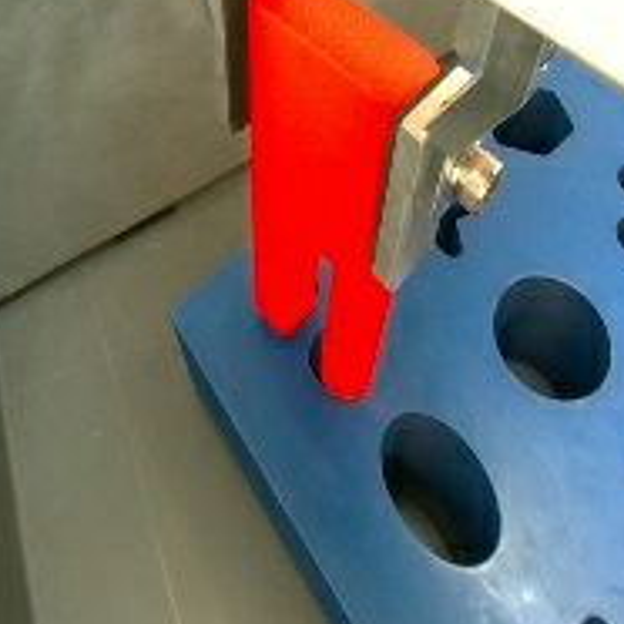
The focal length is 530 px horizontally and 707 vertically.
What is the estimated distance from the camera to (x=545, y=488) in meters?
0.182

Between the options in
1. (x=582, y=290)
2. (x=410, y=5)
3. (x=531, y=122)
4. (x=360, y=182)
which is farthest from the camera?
(x=410, y=5)

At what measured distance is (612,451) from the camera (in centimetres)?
18.7

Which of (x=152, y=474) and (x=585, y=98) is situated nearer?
(x=152, y=474)

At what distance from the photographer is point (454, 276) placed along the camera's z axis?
0.727 ft

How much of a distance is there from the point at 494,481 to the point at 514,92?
11.7 cm

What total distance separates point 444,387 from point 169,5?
0.221 meters

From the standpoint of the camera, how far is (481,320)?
21.2cm

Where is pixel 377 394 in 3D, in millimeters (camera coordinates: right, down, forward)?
(24, 23, 199)

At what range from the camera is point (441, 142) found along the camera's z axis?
4.12 inches

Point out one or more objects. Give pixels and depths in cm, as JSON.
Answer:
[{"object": "blue board", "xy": [555, 535], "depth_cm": 17.5}, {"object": "grey wall", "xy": [35, 48], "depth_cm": 27.0}]

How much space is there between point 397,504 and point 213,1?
0.559ft

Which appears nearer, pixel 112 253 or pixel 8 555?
pixel 8 555

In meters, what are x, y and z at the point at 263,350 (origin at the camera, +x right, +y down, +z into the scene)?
(-0.019, 0.011, 0.209)

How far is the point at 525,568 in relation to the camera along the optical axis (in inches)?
6.74

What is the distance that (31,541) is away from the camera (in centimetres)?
22.8

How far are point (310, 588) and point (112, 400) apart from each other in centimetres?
12.0

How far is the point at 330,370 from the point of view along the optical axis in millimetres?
188
